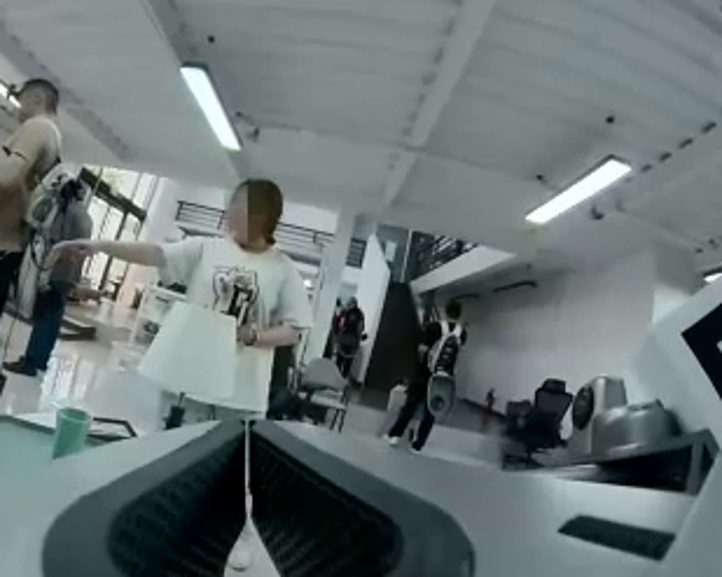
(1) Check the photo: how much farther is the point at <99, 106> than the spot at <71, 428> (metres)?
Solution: 2.43
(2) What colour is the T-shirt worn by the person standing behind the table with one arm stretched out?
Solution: White, with a dark print
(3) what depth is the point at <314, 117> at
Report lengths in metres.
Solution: 2.96
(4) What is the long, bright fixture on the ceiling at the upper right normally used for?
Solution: It is normally used to light up the room.
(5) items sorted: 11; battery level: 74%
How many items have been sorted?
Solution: 11 items have been sorted.
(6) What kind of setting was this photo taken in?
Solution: A large indoor room
